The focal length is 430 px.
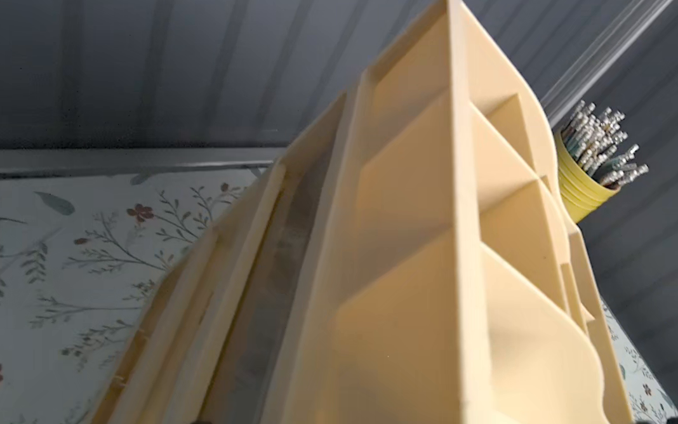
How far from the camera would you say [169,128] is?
47.1 cm

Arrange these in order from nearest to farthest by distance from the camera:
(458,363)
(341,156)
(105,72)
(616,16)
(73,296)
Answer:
1. (458,363)
2. (341,156)
3. (73,296)
4. (105,72)
5. (616,16)

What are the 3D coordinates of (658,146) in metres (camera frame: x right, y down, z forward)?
(0.516, -0.100, 0.606)

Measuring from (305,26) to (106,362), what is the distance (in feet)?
1.020

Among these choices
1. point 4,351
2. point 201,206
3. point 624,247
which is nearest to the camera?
point 4,351

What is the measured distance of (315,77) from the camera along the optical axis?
1.596 ft

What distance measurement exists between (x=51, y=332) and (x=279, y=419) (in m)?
0.305

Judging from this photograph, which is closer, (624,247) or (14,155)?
(14,155)

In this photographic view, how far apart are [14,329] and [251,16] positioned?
0.280 meters

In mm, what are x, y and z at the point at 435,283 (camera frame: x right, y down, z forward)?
(20, 14, 85)

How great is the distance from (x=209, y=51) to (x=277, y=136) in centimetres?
14.2

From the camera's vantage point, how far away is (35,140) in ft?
1.400

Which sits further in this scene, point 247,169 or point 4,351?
point 247,169

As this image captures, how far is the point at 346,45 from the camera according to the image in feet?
1.520

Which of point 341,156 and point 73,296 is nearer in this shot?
point 341,156

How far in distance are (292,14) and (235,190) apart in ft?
0.563

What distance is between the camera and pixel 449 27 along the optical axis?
0.144 metres

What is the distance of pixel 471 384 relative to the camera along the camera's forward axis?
70mm

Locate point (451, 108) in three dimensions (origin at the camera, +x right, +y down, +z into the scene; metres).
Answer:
(0.031, -0.027, 0.114)

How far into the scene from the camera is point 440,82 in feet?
0.419

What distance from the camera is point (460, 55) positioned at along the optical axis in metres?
0.134

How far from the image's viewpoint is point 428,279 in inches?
3.44

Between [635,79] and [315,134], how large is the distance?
68.9 centimetres
